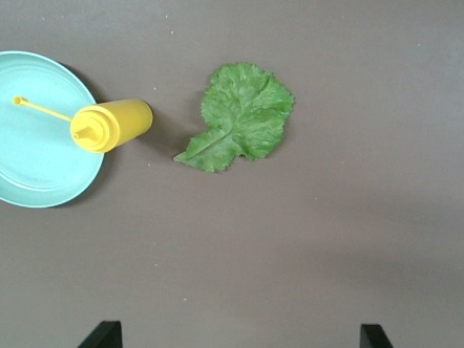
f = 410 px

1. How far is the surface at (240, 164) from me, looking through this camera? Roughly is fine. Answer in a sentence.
Relative to the camera, the surface at (240, 164) sits at a depth of 0.55 meters.
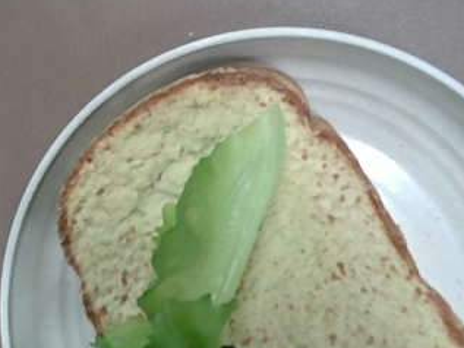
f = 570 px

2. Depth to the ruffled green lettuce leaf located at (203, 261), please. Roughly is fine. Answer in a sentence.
Seen from the camera, the ruffled green lettuce leaf located at (203, 261) lies at a depth of 0.16 meters.
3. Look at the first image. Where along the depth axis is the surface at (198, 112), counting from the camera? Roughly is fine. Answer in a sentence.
Looking through the camera, the surface at (198, 112) is about 0.54 meters away.
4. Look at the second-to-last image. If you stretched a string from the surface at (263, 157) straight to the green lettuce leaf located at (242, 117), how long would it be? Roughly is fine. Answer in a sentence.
From the surface at (263, 157) to the green lettuce leaf located at (242, 117) it is 0.06 meters.
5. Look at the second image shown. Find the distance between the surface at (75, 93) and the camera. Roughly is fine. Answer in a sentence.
The range from the camera to the surface at (75, 93) is 0.23 meters.
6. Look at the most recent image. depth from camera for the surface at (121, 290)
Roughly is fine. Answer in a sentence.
The surface at (121, 290) is at a depth of 0.20 meters.
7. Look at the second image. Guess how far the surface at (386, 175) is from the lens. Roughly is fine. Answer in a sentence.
The distance between the camera and the surface at (386, 175) comes out to 0.20 meters.
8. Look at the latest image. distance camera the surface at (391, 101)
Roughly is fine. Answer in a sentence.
The scene depth at the surface at (391, 101) is 0.20 meters.
